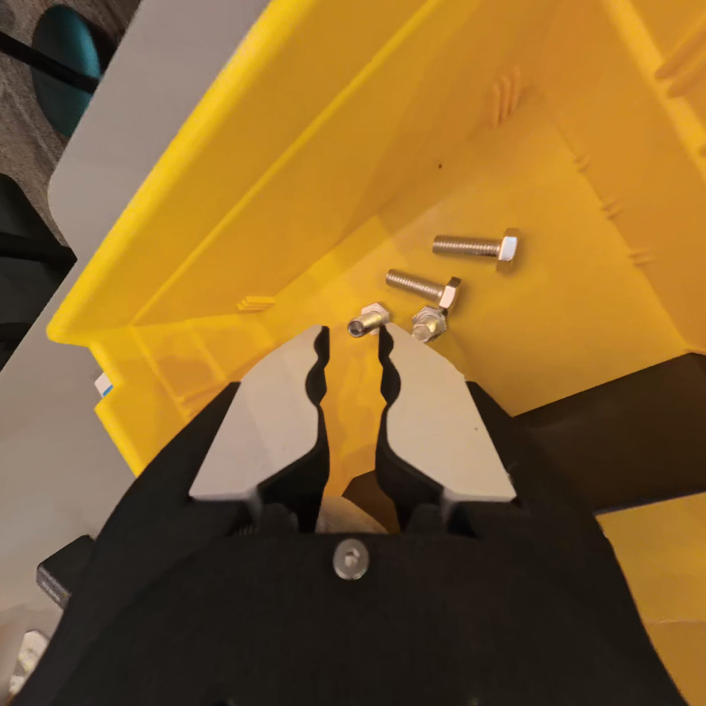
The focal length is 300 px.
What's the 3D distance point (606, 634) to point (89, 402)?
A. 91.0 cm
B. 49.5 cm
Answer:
B. 49.5 cm
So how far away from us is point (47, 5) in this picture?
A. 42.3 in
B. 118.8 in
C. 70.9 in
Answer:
A. 42.3 in
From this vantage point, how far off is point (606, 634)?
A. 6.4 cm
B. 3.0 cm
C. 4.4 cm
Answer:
C. 4.4 cm
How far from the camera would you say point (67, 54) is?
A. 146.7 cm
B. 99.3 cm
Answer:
B. 99.3 cm
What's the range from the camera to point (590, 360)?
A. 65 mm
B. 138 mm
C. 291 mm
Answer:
B. 138 mm
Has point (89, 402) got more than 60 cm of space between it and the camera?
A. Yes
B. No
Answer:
B. No
